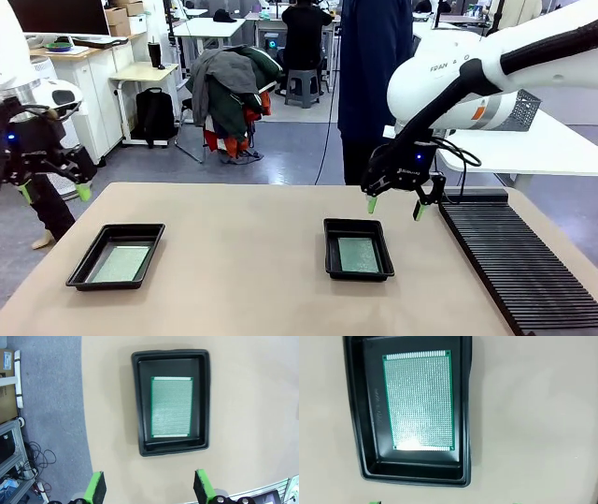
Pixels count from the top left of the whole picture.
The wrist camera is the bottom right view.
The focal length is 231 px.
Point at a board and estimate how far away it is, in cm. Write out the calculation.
Location: (420, 400)
Opposite edges: (416, 352), (420, 450)
Size in the image = sqrt((420 - 416)^2 + (450 - 352)^2) = 98 px
Physical size ≈ 12.0 cm
Distance = focal length * physical size / size in the image = 231 * 12.0 / 98 = 28.3 cm
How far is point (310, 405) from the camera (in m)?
0.295
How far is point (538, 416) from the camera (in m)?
0.251
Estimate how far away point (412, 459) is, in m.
0.298
